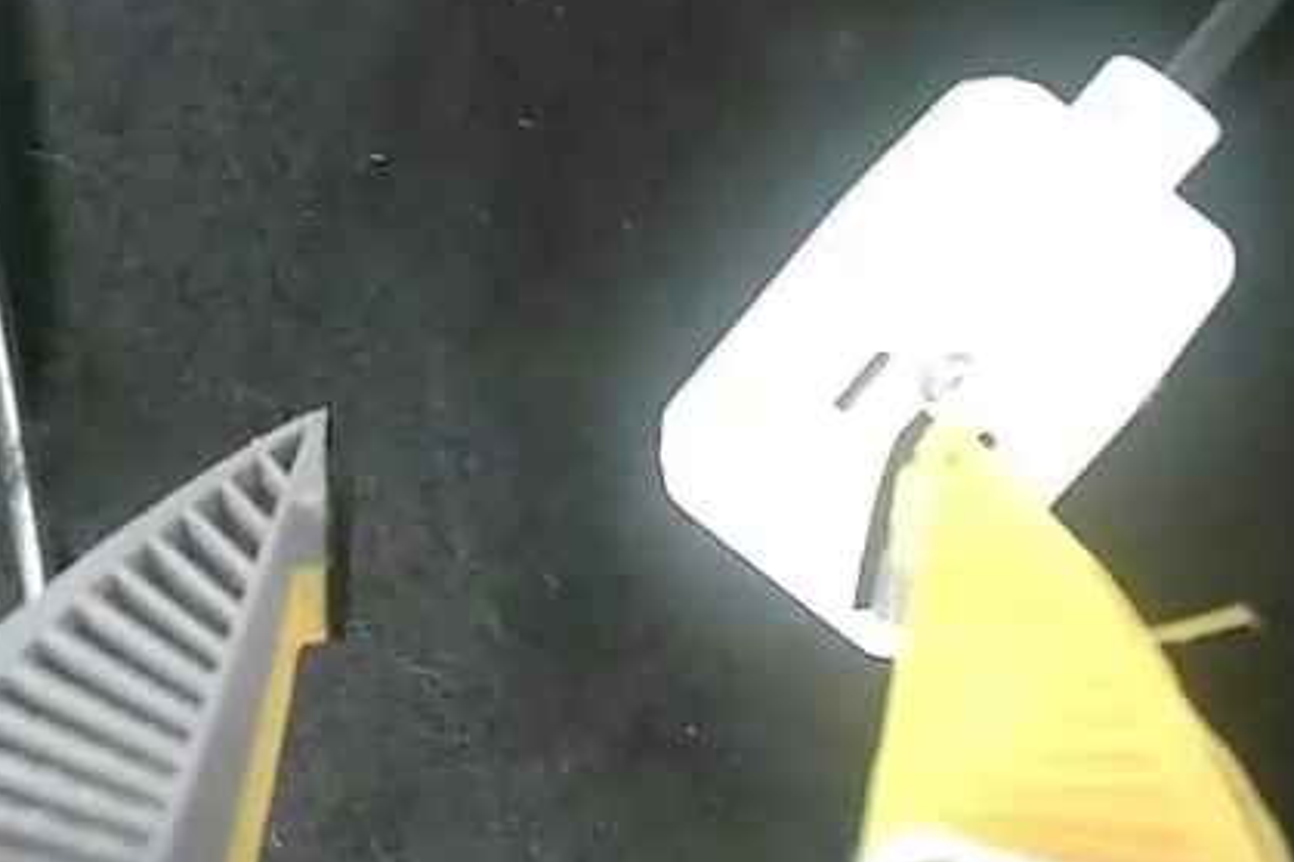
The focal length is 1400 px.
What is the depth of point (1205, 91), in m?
0.135
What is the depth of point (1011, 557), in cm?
10.4
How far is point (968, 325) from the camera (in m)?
0.125
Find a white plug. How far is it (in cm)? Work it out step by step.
Position in the image: (1017, 276)
Endpoints: (830, 211), (1105, 446)
Size in pixels = √((1105 - 830)² + (446 - 211)²) = 362 px
True size ≈ 3.2 cm
Distance from the camera = focal length × true size / size in pixels = 1400 × 3.2 / 362 = 12.4 cm
